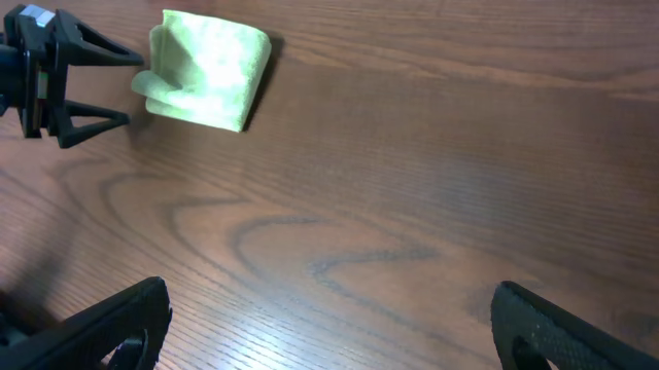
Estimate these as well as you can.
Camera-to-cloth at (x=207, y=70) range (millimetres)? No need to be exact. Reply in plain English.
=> 391 mm.
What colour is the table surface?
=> Brown
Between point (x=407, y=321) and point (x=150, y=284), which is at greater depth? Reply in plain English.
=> Point (x=407, y=321), it's more distant.
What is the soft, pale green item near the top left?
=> A folded cloth
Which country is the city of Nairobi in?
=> Nairobi is in Kenya.
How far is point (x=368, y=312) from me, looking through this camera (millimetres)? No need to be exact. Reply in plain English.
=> Roughly 283 mm.
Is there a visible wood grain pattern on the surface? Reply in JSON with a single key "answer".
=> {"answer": "yes"}
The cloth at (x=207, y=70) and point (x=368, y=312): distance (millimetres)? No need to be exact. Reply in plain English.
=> approx 319 mm
